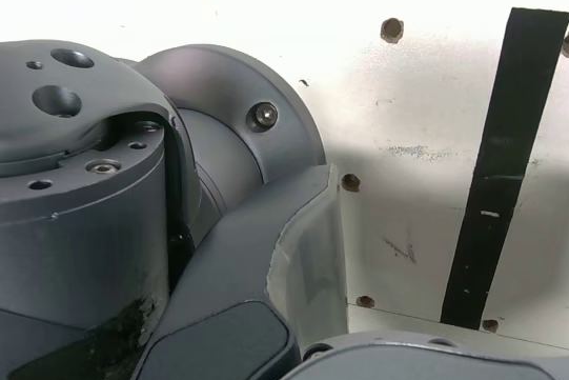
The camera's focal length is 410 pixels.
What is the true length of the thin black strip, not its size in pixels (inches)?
5.8
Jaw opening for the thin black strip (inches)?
0.8
